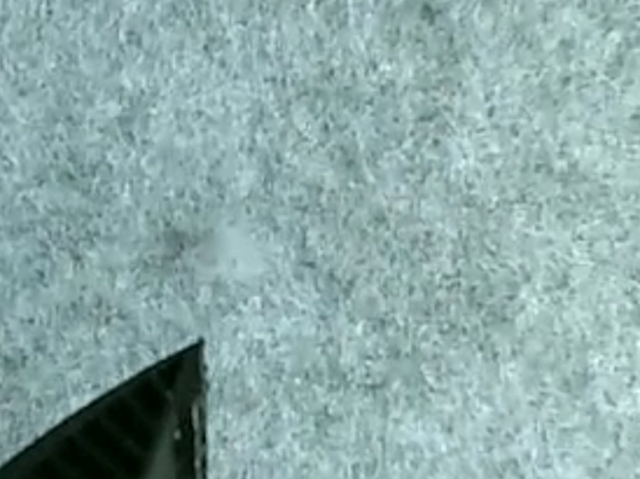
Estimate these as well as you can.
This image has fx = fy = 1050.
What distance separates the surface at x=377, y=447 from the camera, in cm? Measured from the camera, the surface at x=377, y=447 is 17.2 cm away.
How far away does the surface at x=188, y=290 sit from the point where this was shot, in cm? Measured from the camera, the surface at x=188, y=290 is 16.4 cm away.
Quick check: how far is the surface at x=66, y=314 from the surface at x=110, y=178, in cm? As the crow flies, the surface at x=66, y=314 to the surface at x=110, y=178 is 2.2 cm.
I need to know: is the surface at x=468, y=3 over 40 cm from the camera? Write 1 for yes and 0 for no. 0
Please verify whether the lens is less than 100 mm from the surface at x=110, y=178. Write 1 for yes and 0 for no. 0
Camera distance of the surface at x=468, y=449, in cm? The distance from the camera to the surface at x=468, y=449 is 17.4 cm.
